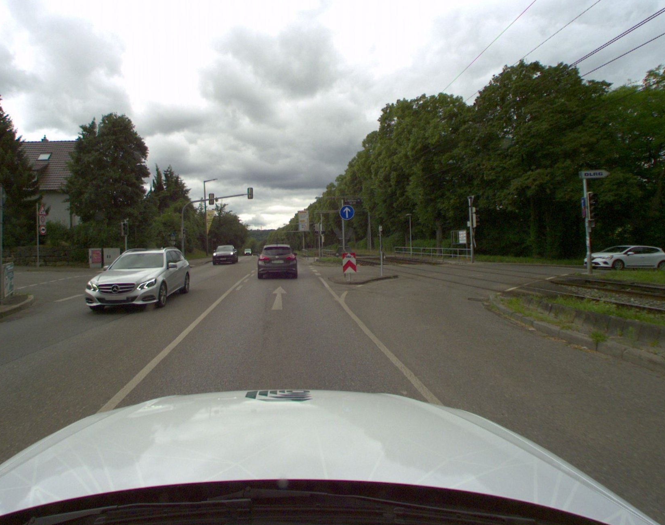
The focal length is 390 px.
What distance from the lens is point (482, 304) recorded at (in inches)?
413

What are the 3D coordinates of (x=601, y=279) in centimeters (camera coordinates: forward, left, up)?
(1656, -984, -56)

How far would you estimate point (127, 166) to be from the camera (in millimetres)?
27863

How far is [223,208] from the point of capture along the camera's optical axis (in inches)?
2742

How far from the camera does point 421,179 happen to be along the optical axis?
115 feet

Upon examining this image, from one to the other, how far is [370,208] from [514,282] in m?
35.3

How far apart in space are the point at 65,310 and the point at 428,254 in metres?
33.6

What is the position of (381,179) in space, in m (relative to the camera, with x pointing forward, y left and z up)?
(43.61, -4.95, 8.96)

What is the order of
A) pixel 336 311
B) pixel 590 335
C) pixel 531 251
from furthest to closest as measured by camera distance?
1. pixel 531 251
2. pixel 336 311
3. pixel 590 335

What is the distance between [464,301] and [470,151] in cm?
2197

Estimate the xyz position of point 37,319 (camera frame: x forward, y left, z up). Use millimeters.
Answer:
(8067, 6697, -1295)

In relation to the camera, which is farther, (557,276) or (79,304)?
(557,276)

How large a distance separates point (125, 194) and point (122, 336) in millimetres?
25472

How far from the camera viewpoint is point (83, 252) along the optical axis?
86.7ft

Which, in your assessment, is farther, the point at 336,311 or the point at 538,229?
the point at 538,229

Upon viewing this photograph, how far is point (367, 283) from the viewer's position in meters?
14.8

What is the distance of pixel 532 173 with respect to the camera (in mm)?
27207

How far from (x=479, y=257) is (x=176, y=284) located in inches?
980

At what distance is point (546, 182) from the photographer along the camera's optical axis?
2727cm

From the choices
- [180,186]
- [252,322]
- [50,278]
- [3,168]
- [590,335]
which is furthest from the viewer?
[180,186]

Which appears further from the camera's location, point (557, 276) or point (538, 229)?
point (538, 229)

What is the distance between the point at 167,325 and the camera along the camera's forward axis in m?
7.28

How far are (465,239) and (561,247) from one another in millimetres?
10605
